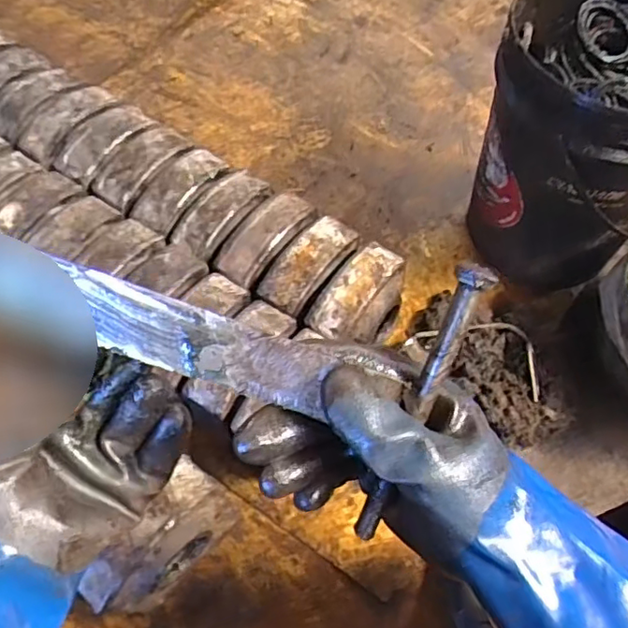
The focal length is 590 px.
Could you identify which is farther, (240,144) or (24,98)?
(240,144)

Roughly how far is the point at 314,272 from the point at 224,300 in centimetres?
12.7

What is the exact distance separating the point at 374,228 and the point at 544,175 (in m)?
0.351

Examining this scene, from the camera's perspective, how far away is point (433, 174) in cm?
117.3

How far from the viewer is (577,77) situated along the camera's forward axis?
77.9cm

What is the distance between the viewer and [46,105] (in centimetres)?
98.5

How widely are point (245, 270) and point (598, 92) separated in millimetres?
512

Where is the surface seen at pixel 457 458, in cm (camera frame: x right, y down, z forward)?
(6.6, 6.7, 26.5)

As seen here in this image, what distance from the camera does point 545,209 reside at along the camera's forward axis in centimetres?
86.8

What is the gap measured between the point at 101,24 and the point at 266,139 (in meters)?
0.502

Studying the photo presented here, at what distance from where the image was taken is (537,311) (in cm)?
97.7

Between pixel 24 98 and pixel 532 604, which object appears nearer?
pixel 532 604

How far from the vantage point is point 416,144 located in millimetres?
1208

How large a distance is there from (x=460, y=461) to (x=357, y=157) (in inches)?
39.53

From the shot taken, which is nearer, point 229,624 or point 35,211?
point 229,624

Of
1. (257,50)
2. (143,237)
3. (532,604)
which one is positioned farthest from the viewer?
(257,50)

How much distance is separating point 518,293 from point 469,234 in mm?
157

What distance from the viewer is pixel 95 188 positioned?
0.918 meters

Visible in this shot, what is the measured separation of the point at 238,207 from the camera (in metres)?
0.877

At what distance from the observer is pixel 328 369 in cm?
29.0

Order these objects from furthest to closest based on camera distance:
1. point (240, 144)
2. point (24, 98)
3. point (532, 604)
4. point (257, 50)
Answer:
point (257, 50) > point (240, 144) > point (24, 98) > point (532, 604)

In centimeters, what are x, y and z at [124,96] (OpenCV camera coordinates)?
(-38.5, -44.4, 126.7)

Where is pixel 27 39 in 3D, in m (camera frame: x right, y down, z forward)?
(-0.619, -0.593, 1.364)
